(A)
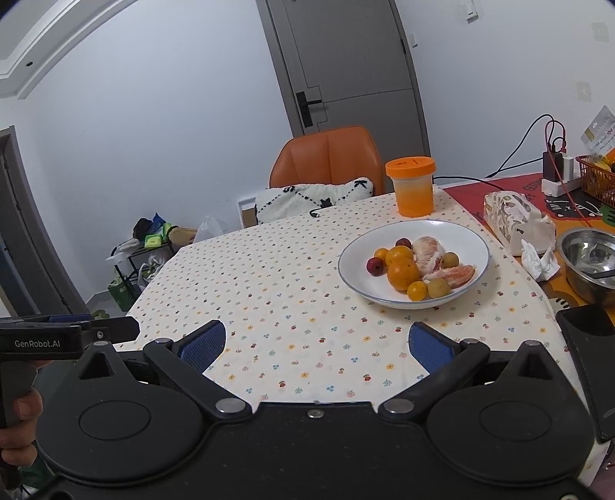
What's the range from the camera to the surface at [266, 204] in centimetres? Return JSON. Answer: {"answer_cm": 108.5}
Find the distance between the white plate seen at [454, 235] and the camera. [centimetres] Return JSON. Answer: {"answer_cm": 39.3}
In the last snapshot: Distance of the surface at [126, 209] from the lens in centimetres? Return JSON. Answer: {"answer_cm": 189.0}
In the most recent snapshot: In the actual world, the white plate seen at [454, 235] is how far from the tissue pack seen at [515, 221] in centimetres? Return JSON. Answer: {"answer_cm": 9.9}
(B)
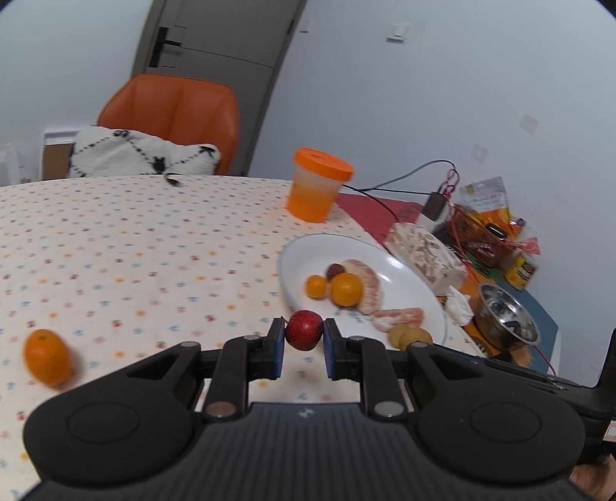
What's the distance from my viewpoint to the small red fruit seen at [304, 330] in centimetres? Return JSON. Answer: {"answer_cm": 14.5}
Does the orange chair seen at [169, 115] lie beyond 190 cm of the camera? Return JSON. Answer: {"answer": false}
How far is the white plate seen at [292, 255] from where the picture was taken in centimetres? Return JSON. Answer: {"answer_cm": 32.0}
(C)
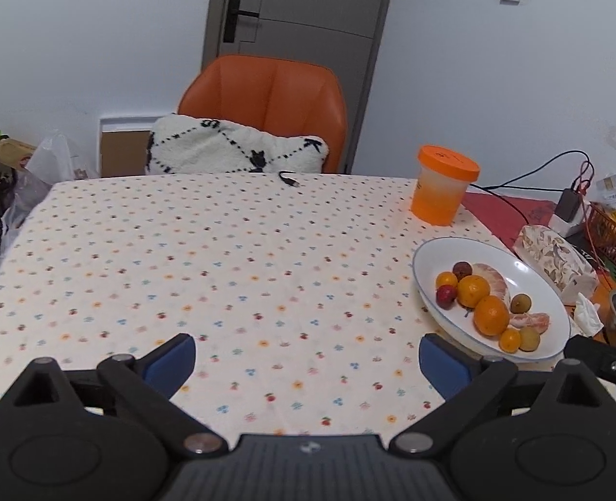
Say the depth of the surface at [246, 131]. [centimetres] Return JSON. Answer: {"answer_cm": 88.9}
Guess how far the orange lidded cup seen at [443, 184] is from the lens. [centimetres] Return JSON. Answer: {"answer_cm": 50.9}
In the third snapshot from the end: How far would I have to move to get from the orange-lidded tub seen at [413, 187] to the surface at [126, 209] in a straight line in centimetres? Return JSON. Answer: {"answer_cm": 218.3}
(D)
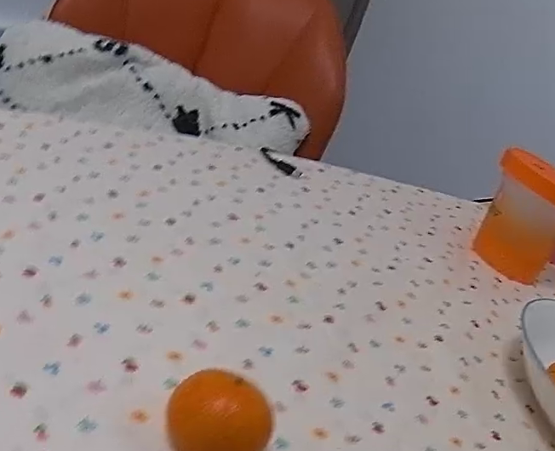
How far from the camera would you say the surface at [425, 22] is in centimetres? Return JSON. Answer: {"answer_cm": 164.8}
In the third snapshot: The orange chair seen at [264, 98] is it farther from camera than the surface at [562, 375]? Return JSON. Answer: {"answer": true}
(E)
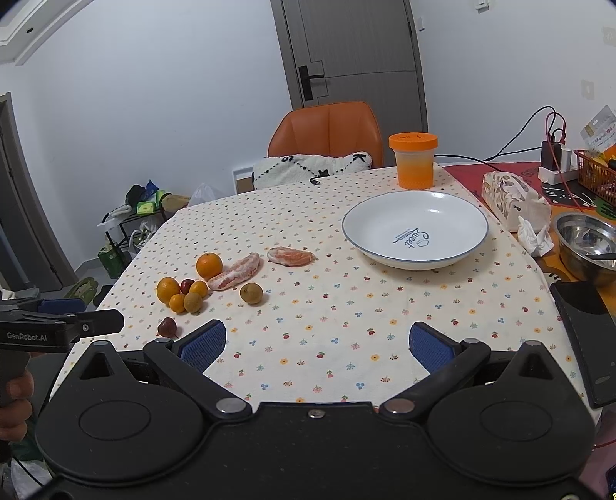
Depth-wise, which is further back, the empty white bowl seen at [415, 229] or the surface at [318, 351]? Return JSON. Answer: {"answer": "empty white bowl seen at [415, 229]"}
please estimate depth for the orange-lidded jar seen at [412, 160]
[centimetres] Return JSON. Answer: {"answer_cm": 52.4}
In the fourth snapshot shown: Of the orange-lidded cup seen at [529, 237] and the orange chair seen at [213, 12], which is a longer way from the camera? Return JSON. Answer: {"answer": "orange chair"}
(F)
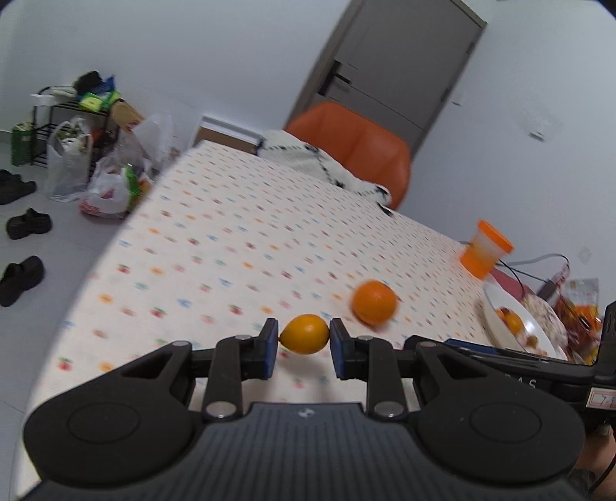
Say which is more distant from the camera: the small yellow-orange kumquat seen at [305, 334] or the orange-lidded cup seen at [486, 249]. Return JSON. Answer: {"answer": "orange-lidded cup"}
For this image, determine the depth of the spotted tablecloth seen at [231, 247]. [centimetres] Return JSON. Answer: {"answer_cm": 25.5}
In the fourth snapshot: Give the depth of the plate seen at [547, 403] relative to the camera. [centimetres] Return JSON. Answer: {"answer_cm": 35.4}
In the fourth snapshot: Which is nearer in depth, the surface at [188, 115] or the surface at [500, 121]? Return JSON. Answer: {"answer": "surface at [188, 115]"}
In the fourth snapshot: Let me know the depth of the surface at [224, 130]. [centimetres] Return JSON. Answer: {"answer_cm": 91.1}
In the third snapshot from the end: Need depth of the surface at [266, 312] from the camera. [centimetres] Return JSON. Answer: {"answer_cm": 36.5}
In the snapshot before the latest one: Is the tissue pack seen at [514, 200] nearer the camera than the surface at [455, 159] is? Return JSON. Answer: {"answer": true}
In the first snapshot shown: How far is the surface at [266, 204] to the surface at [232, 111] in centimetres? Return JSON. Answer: {"answer_cm": 98.1}
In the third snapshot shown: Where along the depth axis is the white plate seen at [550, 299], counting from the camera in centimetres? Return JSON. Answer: {"answer_cm": 36.8}
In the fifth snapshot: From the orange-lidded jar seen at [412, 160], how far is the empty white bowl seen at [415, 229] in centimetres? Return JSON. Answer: {"answer_cm": 18.6}
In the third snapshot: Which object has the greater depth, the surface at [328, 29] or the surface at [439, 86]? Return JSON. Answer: {"answer": "surface at [328, 29]"}
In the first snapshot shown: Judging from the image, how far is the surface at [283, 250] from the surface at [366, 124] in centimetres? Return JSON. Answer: {"answer_cm": 146.2}
